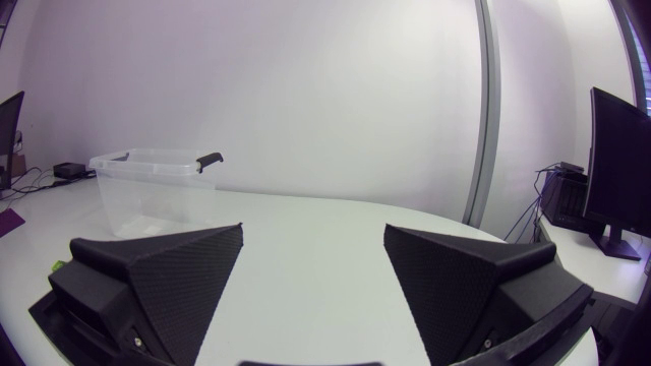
**What's the distance between the surface at x=356, y=266 and the surface at x=249, y=46 in millimeters?**
745 mm

**Which one is closer to the lens, the surface at x=195, y=14 or the surface at x=372, y=338, in this image?**
The surface at x=372, y=338

**Distance of the surface at x=312, y=301 from the lens in millimeters?**
307 mm

**Need depth of the surface at x=356, y=266 from the camera. (in millimeters)**
406 mm

**What's the depth of the surface at x=320, y=46 in this frame in millimeters?**
707 mm

**what depth is the surface at x=153, y=97 at
(in millimeters)**
712 mm

